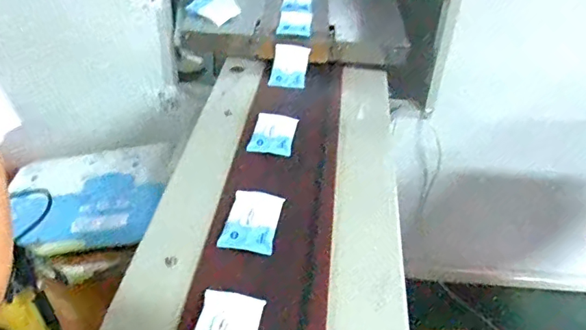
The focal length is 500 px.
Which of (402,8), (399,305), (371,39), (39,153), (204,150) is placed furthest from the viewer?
(39,153)

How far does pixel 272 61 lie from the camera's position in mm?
1424

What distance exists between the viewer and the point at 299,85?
1341mm

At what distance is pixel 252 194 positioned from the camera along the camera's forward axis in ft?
2.97

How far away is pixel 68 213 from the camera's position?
1157 mm

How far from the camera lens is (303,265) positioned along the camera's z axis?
778mm

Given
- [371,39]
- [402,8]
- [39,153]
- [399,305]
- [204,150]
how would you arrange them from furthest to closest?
[39,153] → [371,39] → [402,8] → [204,150] → [399,305]

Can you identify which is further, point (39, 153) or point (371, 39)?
point (39, 153)

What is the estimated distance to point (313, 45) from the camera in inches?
56.30

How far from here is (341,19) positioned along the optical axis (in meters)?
1.56

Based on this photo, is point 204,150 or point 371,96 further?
point 371,96

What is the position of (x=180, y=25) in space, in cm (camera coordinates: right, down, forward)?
(-33.8, -41.8, 150.8)

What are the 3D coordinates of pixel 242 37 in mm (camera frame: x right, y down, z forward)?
(-152, -386, 1521)

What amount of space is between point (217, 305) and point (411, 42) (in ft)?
3.06

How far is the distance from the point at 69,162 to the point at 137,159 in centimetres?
20.5

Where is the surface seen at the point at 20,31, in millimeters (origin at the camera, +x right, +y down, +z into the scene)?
(-841, -411, 1554)

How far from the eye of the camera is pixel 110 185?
4.177 ft

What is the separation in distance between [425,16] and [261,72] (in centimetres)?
46.5

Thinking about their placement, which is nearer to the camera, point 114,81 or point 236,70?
point 236,70

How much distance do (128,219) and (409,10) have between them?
881mm

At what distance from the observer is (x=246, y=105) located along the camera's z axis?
49.71 inches

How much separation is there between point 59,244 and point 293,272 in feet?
2.12

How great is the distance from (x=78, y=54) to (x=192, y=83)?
0.36m
